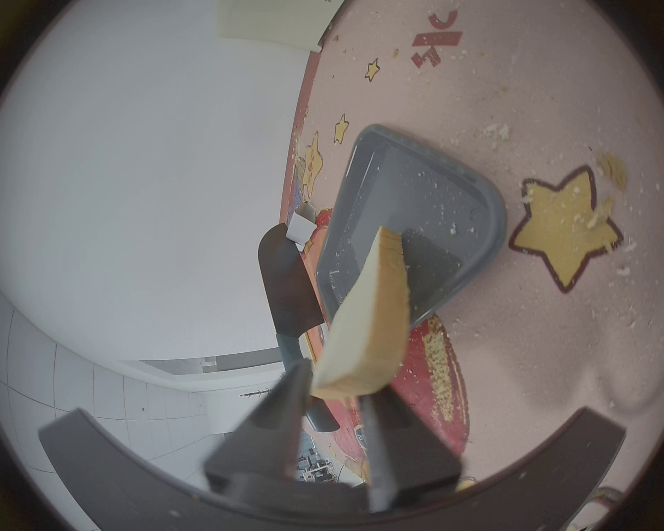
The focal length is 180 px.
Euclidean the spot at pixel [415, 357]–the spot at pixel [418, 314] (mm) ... 31
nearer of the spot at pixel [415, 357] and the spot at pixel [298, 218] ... spot at pixel [415, 357]
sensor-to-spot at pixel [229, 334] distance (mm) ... 1037
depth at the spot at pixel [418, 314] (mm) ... 80
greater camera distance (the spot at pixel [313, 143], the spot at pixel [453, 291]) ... spot at pixel [313, 143]
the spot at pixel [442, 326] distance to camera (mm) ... 75
